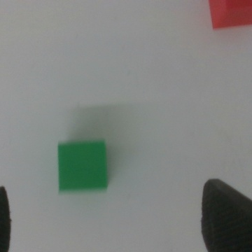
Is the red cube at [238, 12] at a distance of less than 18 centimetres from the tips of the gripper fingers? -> no
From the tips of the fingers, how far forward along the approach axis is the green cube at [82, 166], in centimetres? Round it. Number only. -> 19
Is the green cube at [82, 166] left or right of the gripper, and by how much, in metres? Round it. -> left: 0.02
